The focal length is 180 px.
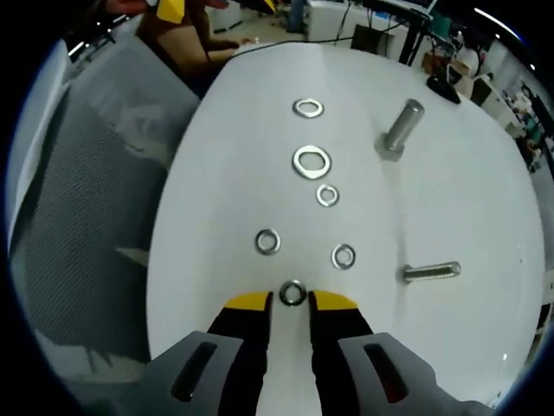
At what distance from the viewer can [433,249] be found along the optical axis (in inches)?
5.00

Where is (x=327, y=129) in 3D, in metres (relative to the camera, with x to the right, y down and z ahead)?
(0.047, -0.086, 0.175)

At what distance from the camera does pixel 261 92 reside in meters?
0.20

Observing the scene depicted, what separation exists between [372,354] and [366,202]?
4.75 inches

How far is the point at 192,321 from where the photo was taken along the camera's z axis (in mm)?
116

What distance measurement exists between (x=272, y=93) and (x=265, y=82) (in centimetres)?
3.3

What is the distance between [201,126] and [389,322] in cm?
27.5

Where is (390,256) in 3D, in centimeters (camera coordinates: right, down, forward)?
(8.8, 3.7, 12.8)

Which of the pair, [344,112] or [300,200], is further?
[344,112]

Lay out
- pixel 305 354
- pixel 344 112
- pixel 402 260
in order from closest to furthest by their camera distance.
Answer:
1. pixel 305 354
2. pixel 402 260
3. pixel 344 112

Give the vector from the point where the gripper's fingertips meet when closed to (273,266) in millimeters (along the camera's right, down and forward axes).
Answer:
(-11, -22, 5)

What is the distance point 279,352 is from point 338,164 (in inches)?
6.50

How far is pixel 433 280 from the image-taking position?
0.12 meters

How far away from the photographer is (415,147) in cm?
16.7

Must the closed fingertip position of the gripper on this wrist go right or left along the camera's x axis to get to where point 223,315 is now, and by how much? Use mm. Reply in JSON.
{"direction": "left", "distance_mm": 33}

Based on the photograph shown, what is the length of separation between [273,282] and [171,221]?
105mm

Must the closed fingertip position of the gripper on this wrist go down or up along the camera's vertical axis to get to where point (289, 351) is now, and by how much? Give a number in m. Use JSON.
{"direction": "down", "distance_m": 0.041}

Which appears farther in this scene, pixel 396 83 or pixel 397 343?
pixel 396 83

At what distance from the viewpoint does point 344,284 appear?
0.12 m

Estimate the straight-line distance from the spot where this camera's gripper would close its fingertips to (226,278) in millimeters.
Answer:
48

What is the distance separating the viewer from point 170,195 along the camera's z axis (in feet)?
0.51

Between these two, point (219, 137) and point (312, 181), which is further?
point (219, 137)

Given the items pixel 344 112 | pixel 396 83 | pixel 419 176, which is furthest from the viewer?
pixel 396 83

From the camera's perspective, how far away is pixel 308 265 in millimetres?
130

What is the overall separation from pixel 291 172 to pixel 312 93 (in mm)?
129

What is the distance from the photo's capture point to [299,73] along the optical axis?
22.0cm

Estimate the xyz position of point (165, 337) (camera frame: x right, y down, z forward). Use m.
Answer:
(-0.103, 0.111, 0.108)
